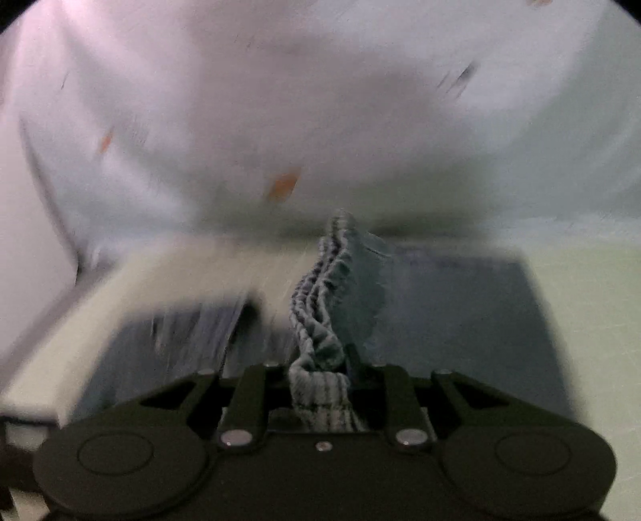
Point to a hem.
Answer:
[321,313]

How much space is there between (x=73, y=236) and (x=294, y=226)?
0.72 m

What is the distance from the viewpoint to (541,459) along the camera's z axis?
0.04 meters

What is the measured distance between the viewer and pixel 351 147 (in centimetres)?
35.6

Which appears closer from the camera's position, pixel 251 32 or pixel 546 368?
pixel 546 368

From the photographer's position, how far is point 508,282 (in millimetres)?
321

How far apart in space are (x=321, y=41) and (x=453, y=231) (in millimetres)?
325

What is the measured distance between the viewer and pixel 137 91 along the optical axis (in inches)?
15.05

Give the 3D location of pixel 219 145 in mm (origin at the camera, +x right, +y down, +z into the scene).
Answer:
(-166, -200, 402)

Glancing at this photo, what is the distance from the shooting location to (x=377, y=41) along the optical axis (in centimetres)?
27.7

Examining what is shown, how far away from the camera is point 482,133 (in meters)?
0.30

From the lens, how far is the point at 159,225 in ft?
1.92

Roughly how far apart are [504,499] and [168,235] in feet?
2.30

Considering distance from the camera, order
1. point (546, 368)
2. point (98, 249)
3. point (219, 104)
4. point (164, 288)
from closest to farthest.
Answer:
1. point (546, 368)
2. point (219, 104)
3. point (164, 288)
4. point (98, 249)

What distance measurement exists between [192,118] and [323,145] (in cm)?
22.6

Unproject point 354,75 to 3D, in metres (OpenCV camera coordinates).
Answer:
(0.032, -0.249, 0.308)

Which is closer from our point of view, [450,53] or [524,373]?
[524,373]

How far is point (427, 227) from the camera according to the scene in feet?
1.36
